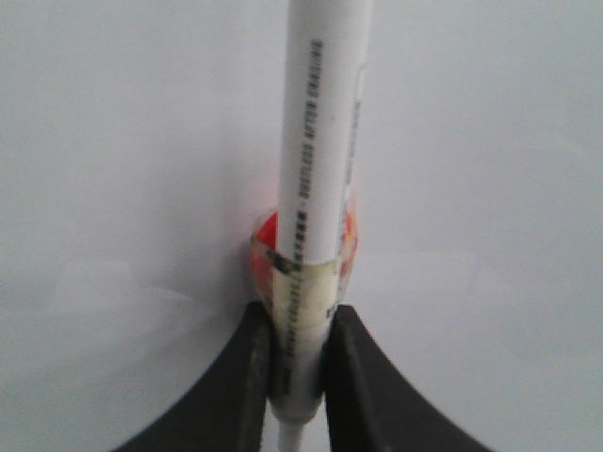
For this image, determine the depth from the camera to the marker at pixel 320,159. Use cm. 8.5
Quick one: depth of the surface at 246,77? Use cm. 11.8
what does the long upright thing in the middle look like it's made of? probably smooth plastic
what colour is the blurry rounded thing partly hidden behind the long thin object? it's mostly red.
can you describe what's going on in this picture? a long white pen-like object with dark printing and a tan band near its lower end stands upright in the middle of the view. two dark gripper fingers come in from the bottom on either side of it, and a blurry red rounded shape peeks out from behind. the background is a plain, pale grey surface.
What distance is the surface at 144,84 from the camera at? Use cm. 11.2
